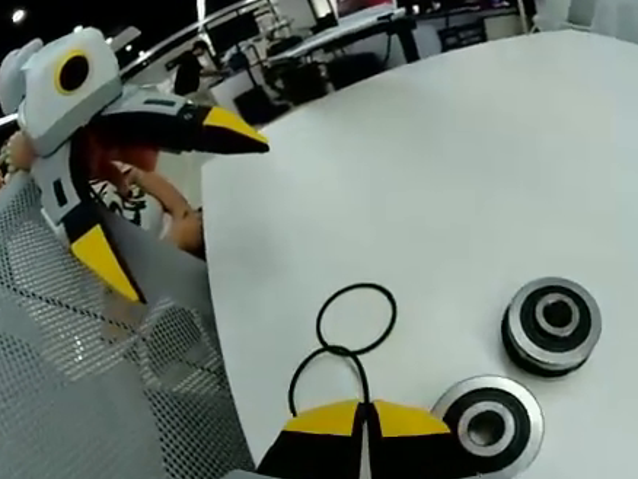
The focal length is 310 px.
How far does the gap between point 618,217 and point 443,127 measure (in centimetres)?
19.1

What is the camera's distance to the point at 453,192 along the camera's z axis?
0.645 ft

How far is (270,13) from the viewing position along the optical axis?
4050 mm

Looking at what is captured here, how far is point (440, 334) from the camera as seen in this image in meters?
0.129

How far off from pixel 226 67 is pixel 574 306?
383.6 centimetres

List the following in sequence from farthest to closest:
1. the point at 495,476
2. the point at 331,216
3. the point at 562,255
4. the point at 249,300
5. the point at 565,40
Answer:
1. the point at 565,40
2. the point at 331,216
3. the point at 249,300
4. the point at 562,255
5. the point at 495,476

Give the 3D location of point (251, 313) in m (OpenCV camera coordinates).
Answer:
(-0.044, 0.046, 0.188)

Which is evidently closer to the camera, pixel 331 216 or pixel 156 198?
pixel 331 216

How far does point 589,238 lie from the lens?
0.123 metres

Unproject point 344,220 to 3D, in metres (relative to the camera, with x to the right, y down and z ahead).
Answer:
(0.018, -0.014, 0.220)

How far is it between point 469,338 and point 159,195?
0.715m

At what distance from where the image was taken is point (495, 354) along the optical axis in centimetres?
10.9

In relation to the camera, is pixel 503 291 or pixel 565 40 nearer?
pixel 503 291

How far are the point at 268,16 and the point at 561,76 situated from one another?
5.230 meters

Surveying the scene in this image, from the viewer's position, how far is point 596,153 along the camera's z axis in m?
0.165

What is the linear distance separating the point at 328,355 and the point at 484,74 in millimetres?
446

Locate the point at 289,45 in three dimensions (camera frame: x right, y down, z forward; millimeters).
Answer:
(-97, -510, 698)

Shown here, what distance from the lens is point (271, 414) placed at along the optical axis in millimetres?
132

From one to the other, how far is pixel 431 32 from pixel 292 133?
1.779 meters

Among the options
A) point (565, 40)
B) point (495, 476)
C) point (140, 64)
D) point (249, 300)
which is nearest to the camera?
point (495, 476)

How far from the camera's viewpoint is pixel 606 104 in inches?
8.22

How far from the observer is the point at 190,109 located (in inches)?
7.38

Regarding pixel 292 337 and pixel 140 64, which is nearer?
pixel 292 337
